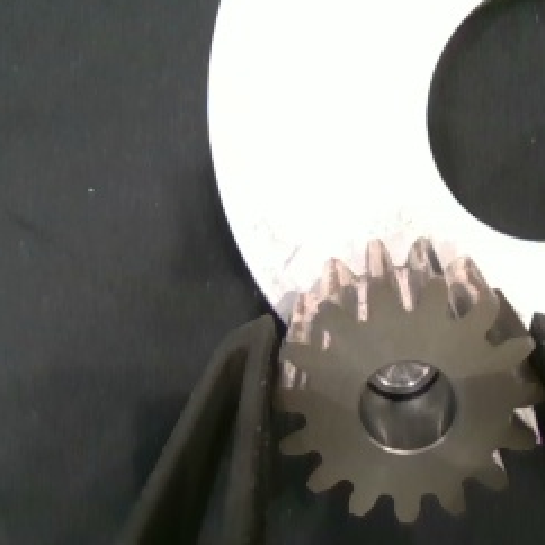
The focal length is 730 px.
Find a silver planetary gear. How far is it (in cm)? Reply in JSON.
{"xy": [408, 381], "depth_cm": 12.5}
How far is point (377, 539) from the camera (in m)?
0.173
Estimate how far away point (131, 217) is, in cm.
15.6
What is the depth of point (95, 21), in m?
0.147
